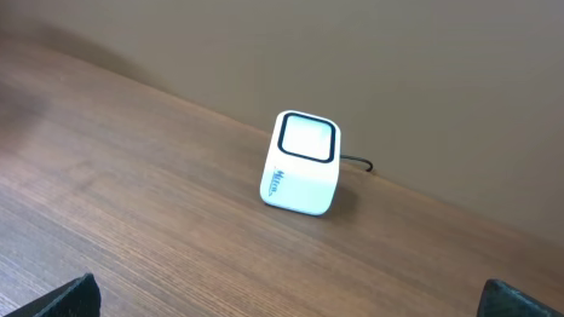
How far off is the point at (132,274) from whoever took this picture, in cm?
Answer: approx. 33.8cm
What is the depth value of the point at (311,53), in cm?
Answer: approx. 61.6cm
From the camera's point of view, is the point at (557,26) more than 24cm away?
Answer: yes
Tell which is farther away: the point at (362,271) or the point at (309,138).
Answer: the point at (309,138)
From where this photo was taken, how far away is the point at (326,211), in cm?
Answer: approx. 50.2cm
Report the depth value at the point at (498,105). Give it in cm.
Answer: approx. 53.3cm
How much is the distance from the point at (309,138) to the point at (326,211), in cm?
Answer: approx. 9.5cm
